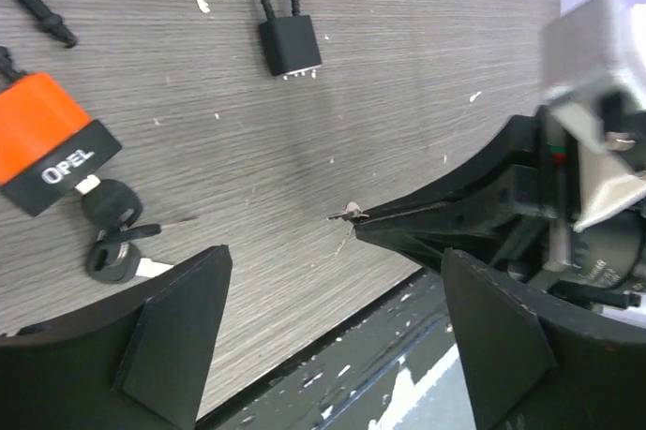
Would a robot that believes the small silver key at pixel [348, 212] is further right than the black-headed key at pixel [112, 208] in this view be mistaken?
(A) no
(B) yes

A

Gust hitting the black-headed key at pixel [112, 208] on its outward-facing side: would it move right or left in the photo?
(A) left
(B) right

B

